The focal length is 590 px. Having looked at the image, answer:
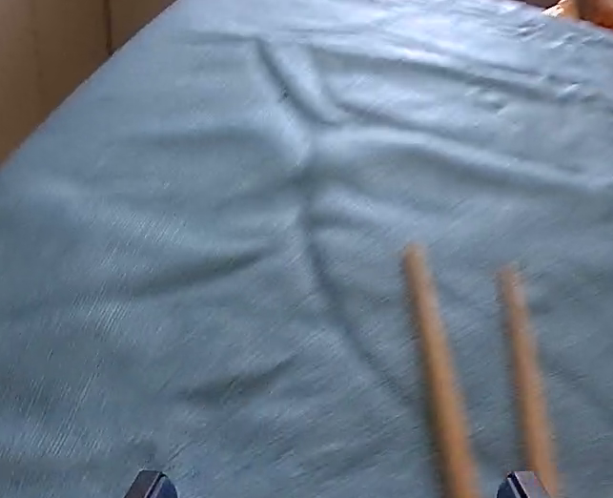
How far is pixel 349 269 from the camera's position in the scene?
8.52 inches

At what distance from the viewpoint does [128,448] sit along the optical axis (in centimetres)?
15.4

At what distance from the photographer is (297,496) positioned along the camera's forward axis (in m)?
0.148

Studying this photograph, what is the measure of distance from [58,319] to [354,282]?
0.345 ft

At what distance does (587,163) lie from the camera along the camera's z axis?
301mm

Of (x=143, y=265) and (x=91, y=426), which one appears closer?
(x=91, y=426)

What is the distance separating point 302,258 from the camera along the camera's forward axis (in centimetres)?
21.9

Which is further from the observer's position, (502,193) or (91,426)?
(502,193)

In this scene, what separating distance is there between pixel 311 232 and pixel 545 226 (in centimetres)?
10.8

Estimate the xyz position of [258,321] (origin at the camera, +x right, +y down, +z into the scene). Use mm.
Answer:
(-16, 24, 194)

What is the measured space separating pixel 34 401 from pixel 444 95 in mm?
277

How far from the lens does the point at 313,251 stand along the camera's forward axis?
223 mm

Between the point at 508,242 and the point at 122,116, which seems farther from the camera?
the point at 122,116

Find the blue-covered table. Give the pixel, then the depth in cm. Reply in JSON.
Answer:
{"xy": [152, 264], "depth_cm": 20.9}

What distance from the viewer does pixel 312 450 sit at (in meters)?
0.159

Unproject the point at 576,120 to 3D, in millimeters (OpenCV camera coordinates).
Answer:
(169, -86, 341)

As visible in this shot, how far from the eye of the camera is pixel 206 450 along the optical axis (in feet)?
0.511

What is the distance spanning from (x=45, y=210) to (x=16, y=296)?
0.048 metres
